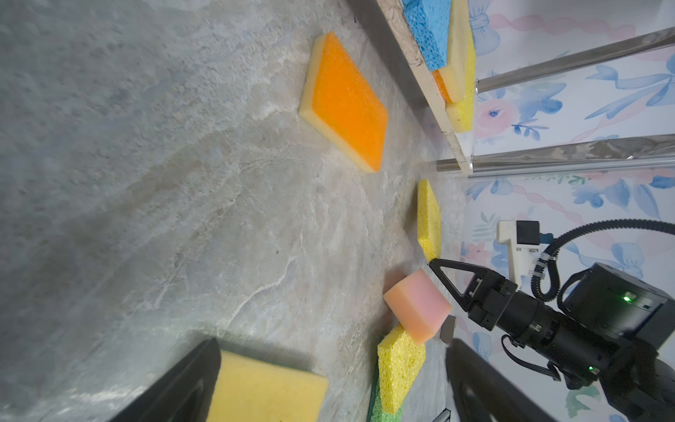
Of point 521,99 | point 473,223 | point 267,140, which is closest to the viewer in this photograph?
point 267,140

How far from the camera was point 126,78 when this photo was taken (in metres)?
0.11

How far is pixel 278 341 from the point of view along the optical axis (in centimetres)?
18.7

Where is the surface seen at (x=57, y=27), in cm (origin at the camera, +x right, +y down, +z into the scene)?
(-11.0, -7.1, 9.5)

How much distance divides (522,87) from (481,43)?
6.39 inches

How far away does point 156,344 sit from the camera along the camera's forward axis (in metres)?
0.12

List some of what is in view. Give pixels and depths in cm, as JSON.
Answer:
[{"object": "tan-yellow sponge", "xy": [266, 387], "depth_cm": 15.4}, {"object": "floor", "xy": [401, 218], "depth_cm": 37.0}]

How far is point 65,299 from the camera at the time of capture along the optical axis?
9.8 cm

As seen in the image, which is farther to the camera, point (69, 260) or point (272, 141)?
point (272, 141)

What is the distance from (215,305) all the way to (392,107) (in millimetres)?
314

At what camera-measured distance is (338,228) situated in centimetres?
24.5

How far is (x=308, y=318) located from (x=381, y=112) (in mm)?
216

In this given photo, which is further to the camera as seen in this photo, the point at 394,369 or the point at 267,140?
the point at 394,369

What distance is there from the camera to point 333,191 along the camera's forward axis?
236 millimetres

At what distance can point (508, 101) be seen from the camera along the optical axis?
601mm

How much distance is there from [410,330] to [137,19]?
1.154 ft

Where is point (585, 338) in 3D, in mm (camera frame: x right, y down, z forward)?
(295, 131, 274)

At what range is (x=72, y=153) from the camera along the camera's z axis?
99mm
